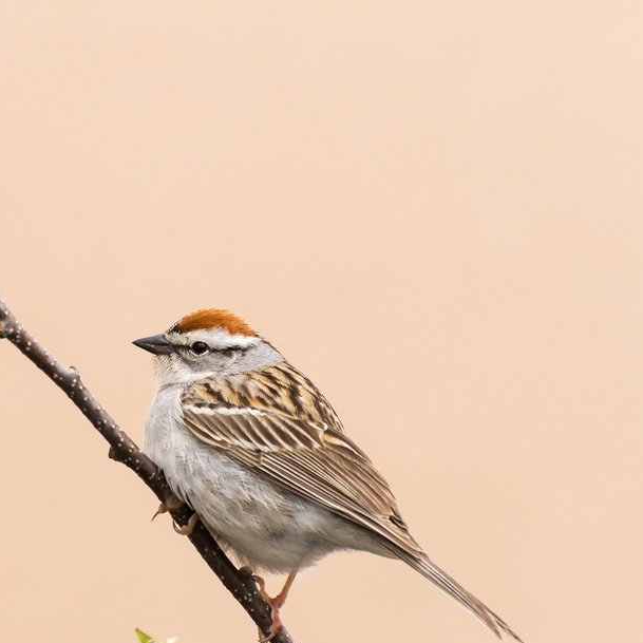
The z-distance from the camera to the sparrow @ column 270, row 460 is 51.0 centimetres.
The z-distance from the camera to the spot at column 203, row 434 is 51.2 centimetres.
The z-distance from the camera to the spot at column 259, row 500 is 49.7 centimetres.
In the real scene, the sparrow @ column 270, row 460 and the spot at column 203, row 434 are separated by 2.0 centimetres, point to point.
